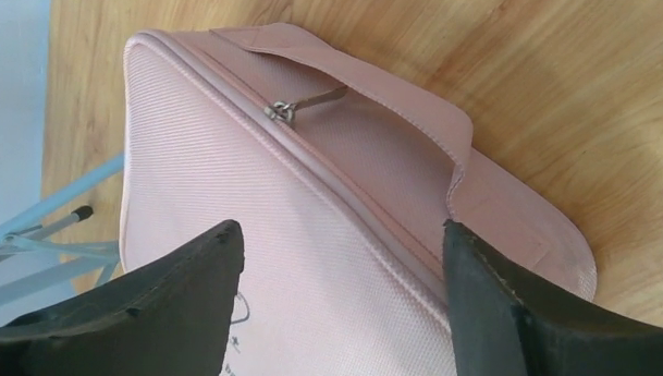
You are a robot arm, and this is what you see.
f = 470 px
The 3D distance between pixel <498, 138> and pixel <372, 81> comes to 67 millimeters.
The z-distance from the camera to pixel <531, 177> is 210 millimeters.
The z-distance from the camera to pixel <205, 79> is 203 millimeters.
